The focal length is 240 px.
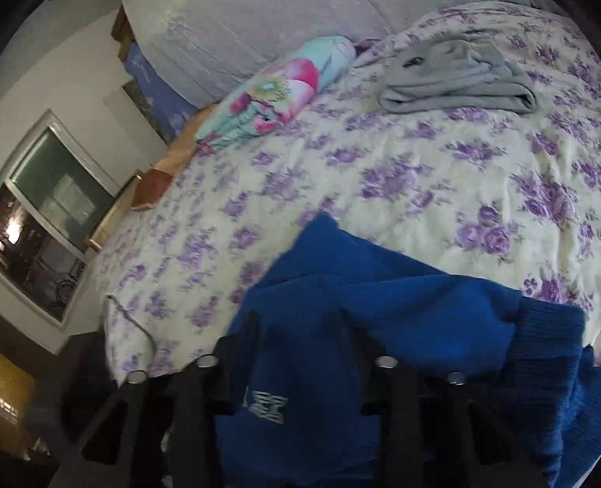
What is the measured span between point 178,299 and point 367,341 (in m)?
0.267

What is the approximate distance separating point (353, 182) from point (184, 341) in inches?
9.98

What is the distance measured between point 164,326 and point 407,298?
0.921 ft

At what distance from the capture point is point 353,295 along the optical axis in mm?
123

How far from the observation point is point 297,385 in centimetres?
10.6

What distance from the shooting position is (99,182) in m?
1.244

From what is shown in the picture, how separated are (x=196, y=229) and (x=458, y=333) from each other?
36.1 cm

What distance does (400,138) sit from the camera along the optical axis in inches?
10.01

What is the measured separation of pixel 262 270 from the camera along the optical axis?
9.34 inches

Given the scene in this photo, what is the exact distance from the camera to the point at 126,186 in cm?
136.5

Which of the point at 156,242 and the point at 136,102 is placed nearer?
the point at 156,242

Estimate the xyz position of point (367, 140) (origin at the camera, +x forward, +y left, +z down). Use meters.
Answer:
(0.289, -0.087, -0.137)

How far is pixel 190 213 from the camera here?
42.7 centimetres

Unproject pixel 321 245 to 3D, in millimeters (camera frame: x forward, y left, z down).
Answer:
(173, -15, 1)

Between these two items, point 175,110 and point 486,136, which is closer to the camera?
point 486,136

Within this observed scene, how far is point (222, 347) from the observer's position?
0.083 m

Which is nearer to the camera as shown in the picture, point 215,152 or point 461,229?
point 461,229

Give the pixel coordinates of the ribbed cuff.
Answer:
(545,341)
